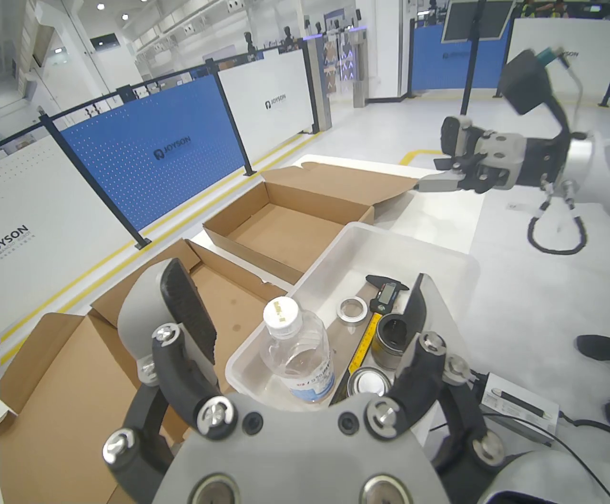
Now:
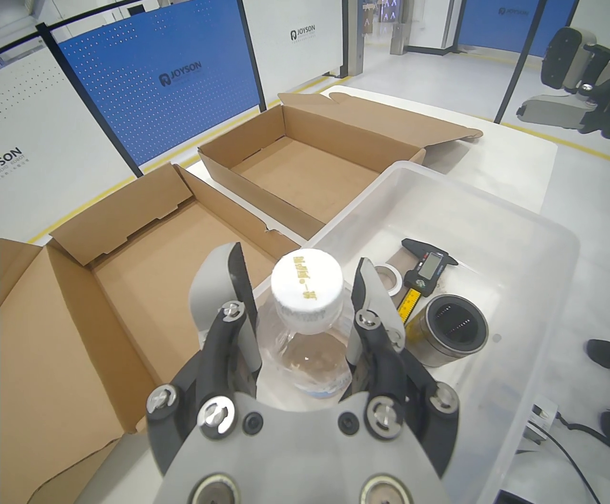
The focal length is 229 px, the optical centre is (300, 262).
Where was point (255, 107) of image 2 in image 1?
[241, 168]
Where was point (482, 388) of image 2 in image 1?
hidden
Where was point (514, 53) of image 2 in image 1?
[460, 89]
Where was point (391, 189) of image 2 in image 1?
[349, 242]
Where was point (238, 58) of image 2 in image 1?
[222, 130]
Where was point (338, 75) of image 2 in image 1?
[311, 132]
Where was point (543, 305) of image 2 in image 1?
[459, 312]
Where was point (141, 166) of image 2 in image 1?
[140, 231]
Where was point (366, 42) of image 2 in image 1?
[331, 100]
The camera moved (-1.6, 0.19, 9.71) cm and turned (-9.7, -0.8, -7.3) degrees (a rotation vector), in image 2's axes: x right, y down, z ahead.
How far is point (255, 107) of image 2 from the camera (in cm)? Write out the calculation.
Match in image 1: (241, 168)
Lens distortion: small
Without the rotation = (241, 168) rotated by (9.7, 0.8, 7.3) degrees = (255, 112)
Parallax in y = 112 - 107 = 5 px, too small to triangulate
Depth: about 244.8 cm
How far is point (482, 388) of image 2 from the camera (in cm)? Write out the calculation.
Match in image 1: hidden, so can't triangulate
Depth: about 19.8 cm
